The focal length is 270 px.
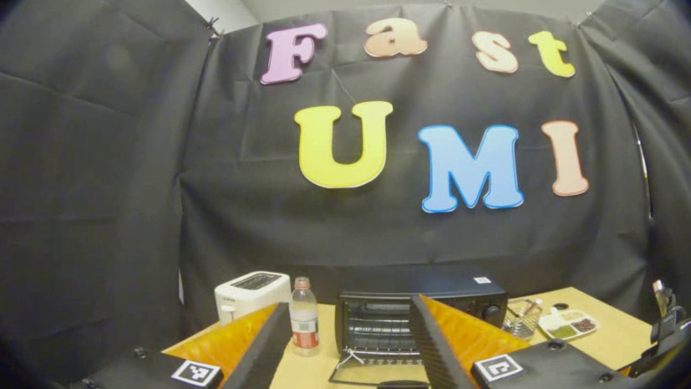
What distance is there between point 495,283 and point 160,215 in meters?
1.010

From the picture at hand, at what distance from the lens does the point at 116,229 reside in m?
0.597

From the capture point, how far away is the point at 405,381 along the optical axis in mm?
373

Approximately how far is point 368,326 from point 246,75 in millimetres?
1154

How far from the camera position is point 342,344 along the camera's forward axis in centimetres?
47.4

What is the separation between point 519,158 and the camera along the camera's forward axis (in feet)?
2.518

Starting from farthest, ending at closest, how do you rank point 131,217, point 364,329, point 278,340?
point 131,217 → point 364,329 → point 278,340

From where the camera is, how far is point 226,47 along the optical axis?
1074 mm

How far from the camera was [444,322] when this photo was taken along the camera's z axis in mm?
111

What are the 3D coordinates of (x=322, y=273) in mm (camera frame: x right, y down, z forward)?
(-75, 294, 834)

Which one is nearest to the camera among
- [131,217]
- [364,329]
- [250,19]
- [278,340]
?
[278,340]

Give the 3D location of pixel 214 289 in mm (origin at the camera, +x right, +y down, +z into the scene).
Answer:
(-500, 418, 882)

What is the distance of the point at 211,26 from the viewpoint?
114.5 cm

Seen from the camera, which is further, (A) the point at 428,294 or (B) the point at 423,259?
(B) the point at 423,259

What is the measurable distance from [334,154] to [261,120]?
0.341m

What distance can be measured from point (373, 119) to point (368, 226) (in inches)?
15.90

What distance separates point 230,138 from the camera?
95.0cm

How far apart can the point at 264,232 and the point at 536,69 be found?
51.16 inches

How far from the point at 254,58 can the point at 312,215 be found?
0.856 metres

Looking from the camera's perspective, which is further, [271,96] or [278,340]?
[271,96]

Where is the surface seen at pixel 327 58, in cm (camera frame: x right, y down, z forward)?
(-7.1, -62.8, 96.4)

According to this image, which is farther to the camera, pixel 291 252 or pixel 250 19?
pixel 250 19

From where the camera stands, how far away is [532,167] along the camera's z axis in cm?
75.4
